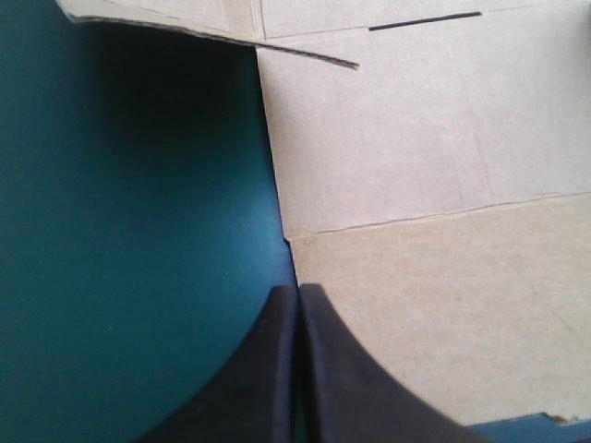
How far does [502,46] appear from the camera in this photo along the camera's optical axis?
231 mm

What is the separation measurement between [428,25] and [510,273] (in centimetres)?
12.8

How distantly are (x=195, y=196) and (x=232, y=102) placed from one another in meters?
0.050

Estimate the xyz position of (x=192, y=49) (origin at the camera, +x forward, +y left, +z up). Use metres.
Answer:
(0.231, 0.050, 0.075)

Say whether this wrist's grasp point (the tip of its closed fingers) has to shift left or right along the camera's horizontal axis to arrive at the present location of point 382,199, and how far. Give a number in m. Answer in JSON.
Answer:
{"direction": "right", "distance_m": 0.040}

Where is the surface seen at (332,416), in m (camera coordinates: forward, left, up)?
(0.064, -0.006, -0.030)

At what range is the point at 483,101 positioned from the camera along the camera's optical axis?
0.224 m

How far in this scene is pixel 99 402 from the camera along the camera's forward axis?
188mm

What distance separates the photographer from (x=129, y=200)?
0.688 ft

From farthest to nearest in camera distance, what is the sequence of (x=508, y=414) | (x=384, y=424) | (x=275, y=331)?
(x=508, y=414), (x=275, y=331), (x=384, y=424)

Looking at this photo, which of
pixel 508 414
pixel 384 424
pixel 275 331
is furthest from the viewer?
pixel 508 414

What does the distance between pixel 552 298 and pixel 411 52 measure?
13.2cm

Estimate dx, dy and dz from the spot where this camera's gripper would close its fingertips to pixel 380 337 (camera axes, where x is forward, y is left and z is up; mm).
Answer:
(75, -36, -28)

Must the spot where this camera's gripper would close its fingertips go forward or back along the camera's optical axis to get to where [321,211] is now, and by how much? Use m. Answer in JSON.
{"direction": "forward", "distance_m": 0.089}

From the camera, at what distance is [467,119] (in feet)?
0.726

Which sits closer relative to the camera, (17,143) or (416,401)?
(416,401)

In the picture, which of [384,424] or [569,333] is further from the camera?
[569,333]

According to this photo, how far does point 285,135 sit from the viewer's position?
0.219m

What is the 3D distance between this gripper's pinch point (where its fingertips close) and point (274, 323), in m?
0.027

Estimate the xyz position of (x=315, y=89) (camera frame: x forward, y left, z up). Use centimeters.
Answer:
(22.6, -1.2, 5.4)

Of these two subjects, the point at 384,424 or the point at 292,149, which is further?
the point at 292,149

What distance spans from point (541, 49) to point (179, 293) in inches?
8.33

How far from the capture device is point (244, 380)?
0.244 ft

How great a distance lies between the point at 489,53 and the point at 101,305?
0.218 m

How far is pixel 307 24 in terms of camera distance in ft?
0.769

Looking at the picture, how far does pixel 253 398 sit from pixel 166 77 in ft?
0.623

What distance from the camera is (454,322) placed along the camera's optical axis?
19.8 cm
